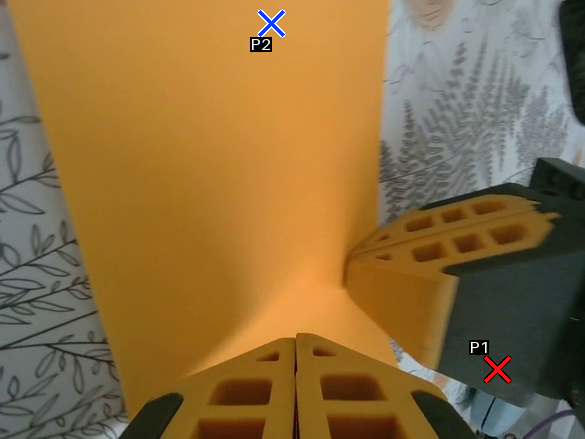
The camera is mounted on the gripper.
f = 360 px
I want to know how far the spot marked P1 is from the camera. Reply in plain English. 4.3 inches, roughly.
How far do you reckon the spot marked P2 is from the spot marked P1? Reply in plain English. I get 4.6 inches.
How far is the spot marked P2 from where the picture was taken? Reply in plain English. Estimated at 3.3 inches.
